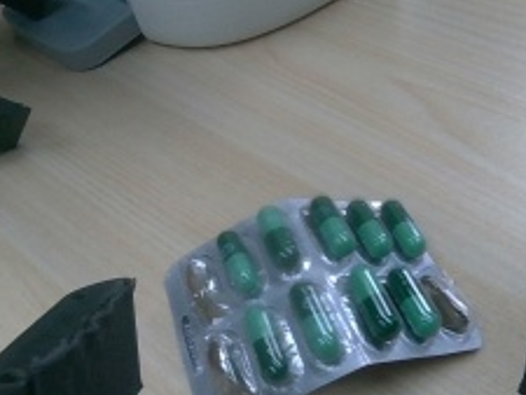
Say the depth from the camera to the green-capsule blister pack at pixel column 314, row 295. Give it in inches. 5 inches.
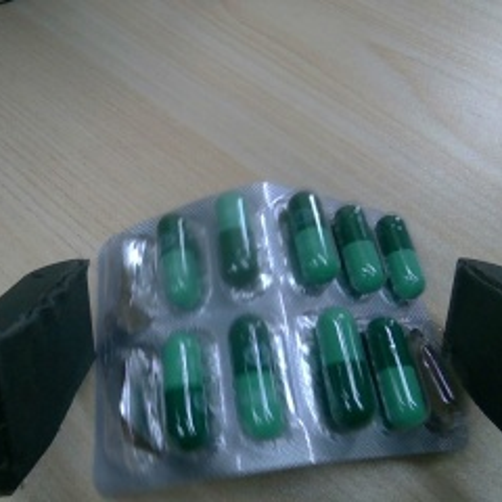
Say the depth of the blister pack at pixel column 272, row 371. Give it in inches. 3 inches.
